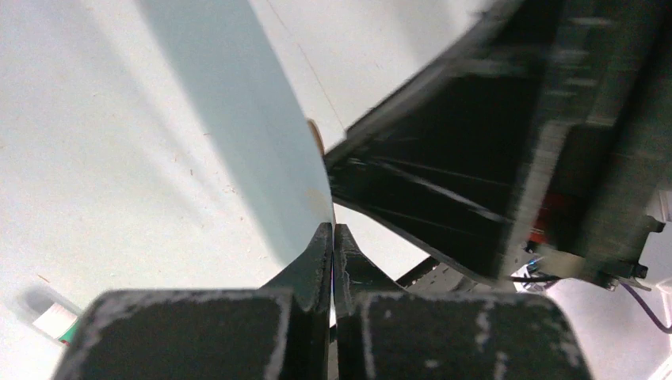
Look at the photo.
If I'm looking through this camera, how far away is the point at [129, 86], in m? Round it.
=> 0.28m from the camera.
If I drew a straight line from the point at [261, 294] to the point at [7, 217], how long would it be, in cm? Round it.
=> Approximately 34cm.
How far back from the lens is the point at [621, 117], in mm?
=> The point at [621, 117] sits about 87mm away.
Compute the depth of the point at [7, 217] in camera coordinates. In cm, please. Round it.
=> About 26cm from the camera.
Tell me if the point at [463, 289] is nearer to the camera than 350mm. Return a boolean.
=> False
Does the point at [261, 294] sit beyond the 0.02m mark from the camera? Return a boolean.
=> True
